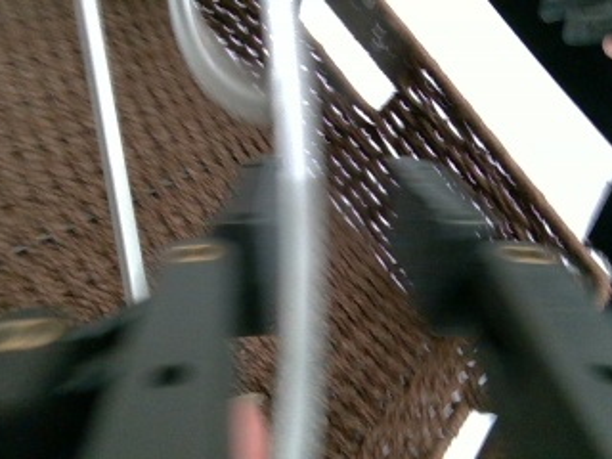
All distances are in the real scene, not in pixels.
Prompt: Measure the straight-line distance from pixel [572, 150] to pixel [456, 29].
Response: about 9.4 in

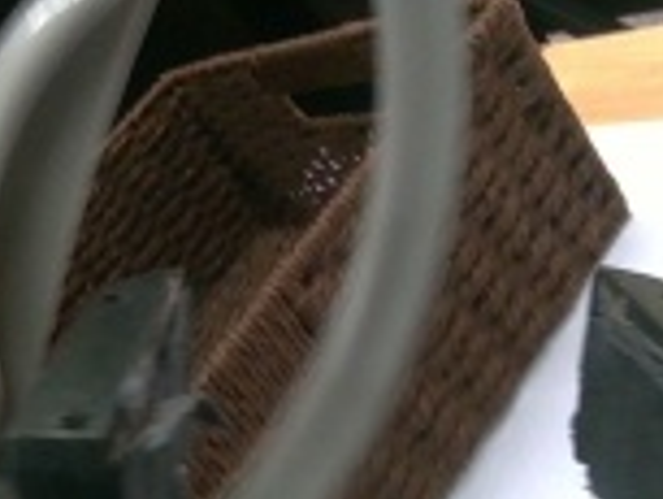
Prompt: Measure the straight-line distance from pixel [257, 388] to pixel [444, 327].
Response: about 3.1 in

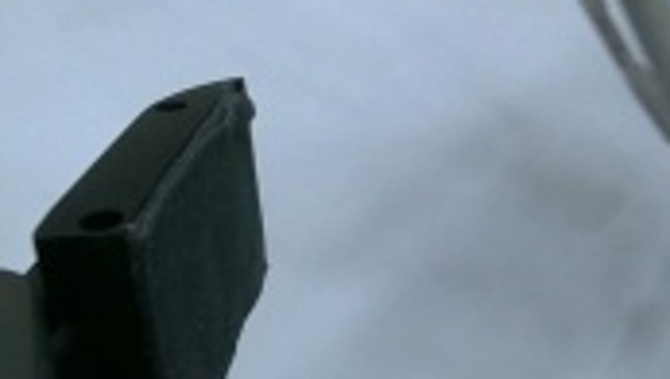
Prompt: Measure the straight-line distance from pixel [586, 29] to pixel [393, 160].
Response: about 6.5 in

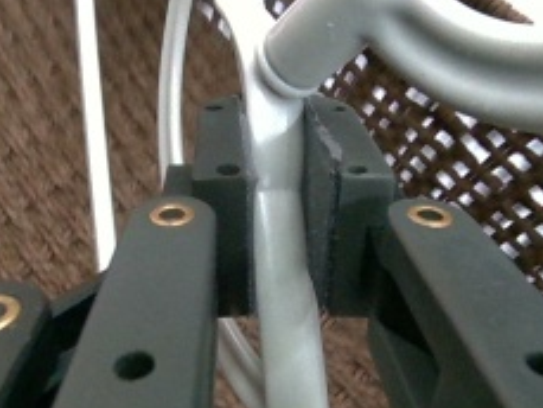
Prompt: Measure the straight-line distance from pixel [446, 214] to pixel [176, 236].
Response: about 1.7 in

